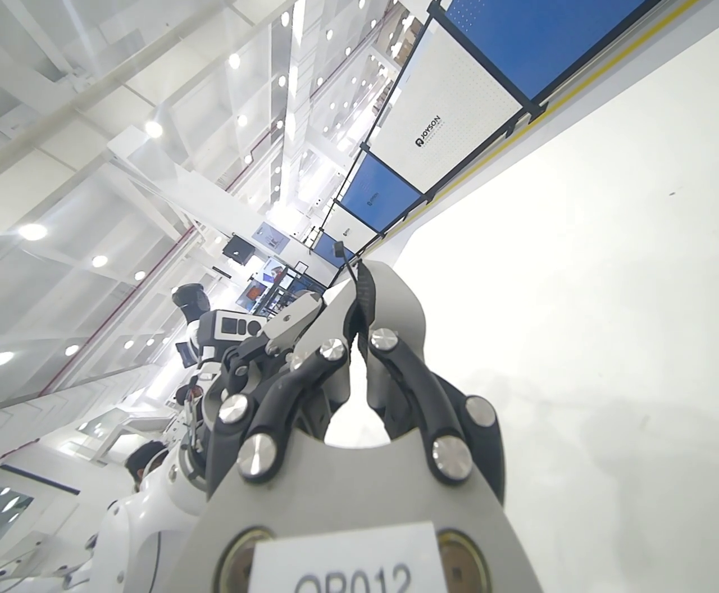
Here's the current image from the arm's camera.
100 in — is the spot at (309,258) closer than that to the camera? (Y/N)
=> N
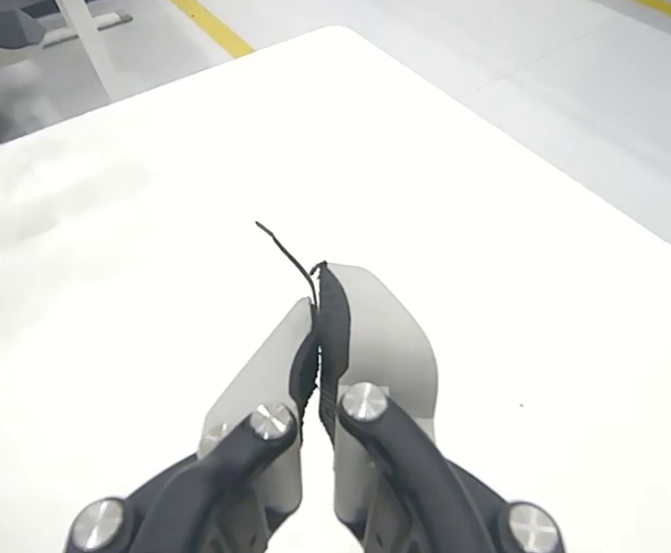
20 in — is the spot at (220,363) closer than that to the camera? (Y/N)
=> Y
